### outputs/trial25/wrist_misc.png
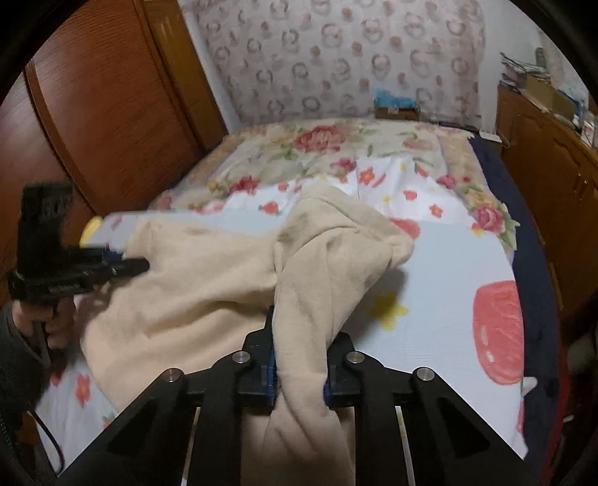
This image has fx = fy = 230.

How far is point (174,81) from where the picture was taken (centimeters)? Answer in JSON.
{"result_cm": 87}
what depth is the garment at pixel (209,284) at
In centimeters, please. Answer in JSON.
{"result_cm": 15}
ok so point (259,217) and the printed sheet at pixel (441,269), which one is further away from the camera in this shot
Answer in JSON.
{"result": "point (259,217)"}
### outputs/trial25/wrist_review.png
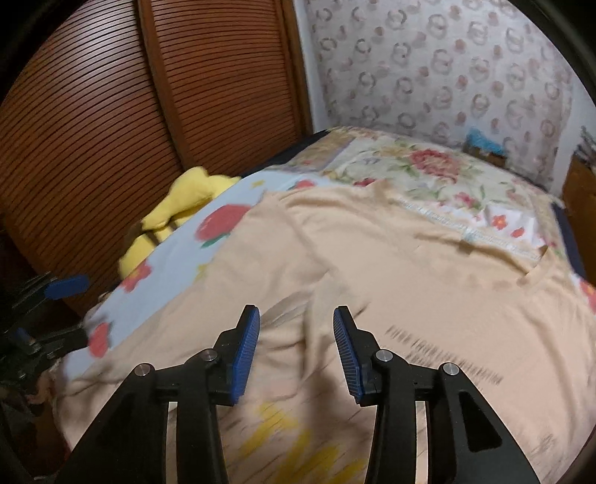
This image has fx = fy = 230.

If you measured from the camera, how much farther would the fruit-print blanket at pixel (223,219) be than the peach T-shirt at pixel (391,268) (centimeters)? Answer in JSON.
{"result_cm": 10}
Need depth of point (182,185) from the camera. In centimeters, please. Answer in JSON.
{"result_cm": 47}
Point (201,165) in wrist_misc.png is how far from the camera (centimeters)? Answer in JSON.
{"result_cm": 104}
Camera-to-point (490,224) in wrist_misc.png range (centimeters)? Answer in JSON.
{"result_cm": 46}
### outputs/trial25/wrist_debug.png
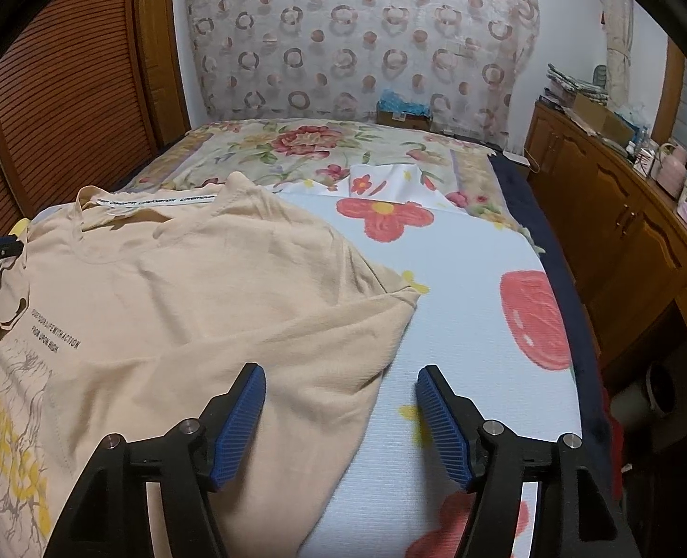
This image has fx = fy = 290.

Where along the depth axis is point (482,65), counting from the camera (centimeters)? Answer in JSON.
{"result_cm": 126}
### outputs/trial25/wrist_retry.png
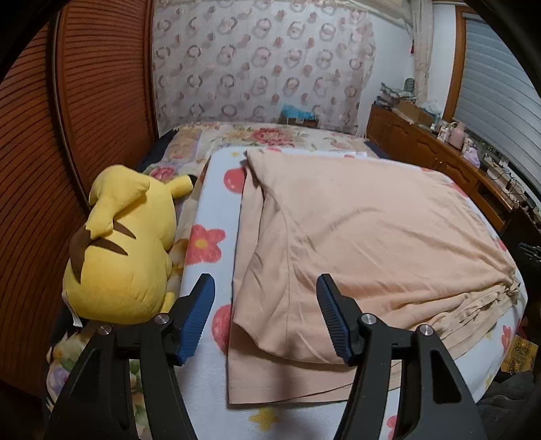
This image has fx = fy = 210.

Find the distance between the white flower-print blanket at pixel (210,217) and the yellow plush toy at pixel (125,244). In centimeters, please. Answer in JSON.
{"result_cm": 22}
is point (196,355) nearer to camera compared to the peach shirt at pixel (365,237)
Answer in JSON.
{"result": true}
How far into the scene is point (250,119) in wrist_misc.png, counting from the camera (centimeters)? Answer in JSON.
{"result_cm": 192}
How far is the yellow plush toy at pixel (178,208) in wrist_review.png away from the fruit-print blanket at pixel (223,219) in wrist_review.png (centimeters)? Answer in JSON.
{"result_cm": 26}
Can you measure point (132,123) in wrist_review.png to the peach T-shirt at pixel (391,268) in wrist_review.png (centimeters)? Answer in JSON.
{"result_cm": 81}
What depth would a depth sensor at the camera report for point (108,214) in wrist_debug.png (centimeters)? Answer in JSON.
{"result_cm": 19}
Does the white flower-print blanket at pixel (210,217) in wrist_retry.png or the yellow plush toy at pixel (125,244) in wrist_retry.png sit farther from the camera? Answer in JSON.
{"result": "yellow plush toy"}
